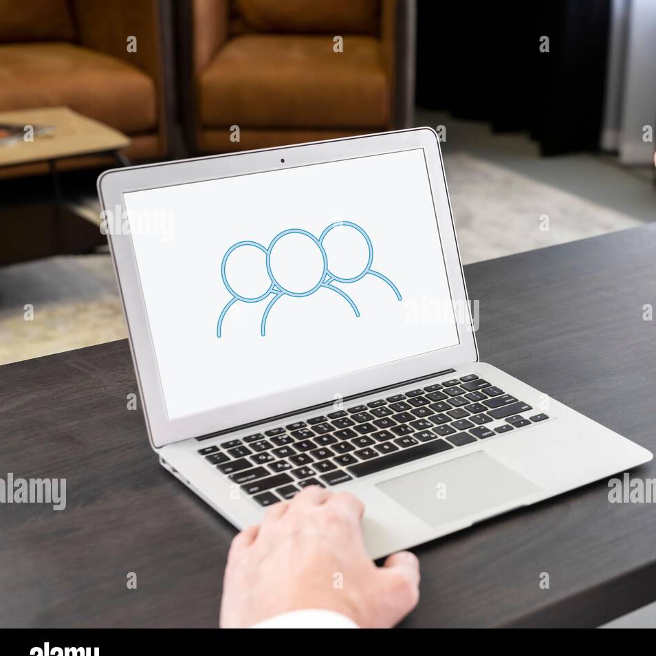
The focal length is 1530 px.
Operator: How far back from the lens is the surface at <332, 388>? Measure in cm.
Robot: approximately 123.2 cm
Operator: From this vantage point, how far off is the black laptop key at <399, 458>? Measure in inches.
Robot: approximately 45.4 in
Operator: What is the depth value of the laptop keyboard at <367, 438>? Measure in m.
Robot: approximately 1.177 m
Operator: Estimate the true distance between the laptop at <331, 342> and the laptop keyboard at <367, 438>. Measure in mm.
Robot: approximately 104 mm
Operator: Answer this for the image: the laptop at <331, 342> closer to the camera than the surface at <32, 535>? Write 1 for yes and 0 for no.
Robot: 0
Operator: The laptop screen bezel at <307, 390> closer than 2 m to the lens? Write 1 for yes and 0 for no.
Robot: 1
